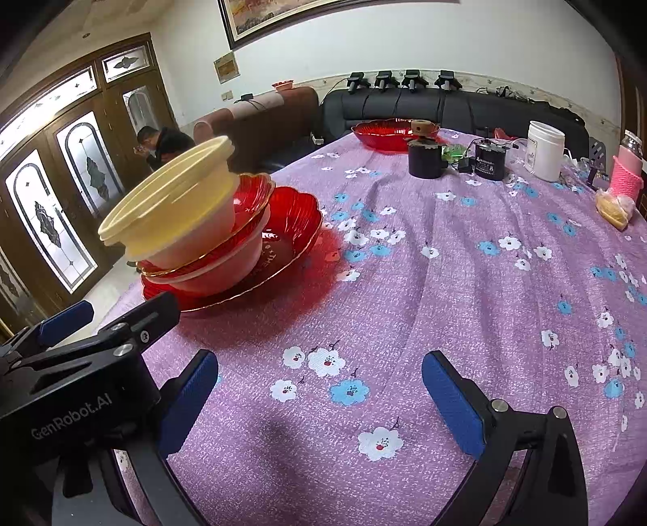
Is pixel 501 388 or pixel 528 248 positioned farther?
pixel 528 248

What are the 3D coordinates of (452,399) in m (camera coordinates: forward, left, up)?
(0.077, -0.050, -0.046)

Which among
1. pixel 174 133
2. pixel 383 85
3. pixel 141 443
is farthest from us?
pixel 174 133

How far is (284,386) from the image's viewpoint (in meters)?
0.162

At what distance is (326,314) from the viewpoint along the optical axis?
0.662ft

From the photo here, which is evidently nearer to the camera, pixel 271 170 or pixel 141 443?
pixel 141 443

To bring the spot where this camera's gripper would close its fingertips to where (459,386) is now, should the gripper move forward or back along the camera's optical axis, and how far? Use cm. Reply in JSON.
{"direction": "back", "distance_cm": 5.3}

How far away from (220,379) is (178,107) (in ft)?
11.565

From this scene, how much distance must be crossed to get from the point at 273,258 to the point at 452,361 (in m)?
0.201

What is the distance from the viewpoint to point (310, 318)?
0.202 m

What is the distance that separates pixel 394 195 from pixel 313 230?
16.0 centimetres

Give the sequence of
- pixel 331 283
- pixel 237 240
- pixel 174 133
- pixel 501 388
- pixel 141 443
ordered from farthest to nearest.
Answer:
pixel 174 133 > pixel 331 283 > pixel 237 240 > pixel 501 388 > pixel 141 443

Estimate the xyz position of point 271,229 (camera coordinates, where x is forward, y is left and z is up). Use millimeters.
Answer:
(294, 59, 61)

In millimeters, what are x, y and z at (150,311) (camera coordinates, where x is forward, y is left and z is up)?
(95, 78, -15)

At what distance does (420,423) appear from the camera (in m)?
0.125

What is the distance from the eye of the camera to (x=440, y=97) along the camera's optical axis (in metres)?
1.017

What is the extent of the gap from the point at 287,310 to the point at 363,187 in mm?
231

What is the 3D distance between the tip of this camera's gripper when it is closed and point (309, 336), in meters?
0.062

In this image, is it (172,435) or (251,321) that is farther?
(251,321)

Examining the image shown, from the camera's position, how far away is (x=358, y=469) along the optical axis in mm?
112

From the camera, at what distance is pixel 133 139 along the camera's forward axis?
197.4 centimetres

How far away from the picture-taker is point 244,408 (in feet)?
0.490

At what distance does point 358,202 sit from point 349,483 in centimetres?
30.6

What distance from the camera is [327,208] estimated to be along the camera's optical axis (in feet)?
1.068

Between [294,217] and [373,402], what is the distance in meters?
0.203

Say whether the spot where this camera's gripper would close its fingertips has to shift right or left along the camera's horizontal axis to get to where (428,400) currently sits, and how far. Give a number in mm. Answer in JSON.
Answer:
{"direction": "right", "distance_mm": 68}

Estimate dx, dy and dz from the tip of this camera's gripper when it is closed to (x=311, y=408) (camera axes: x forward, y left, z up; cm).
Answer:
(1.6, 0.6, -4.7)
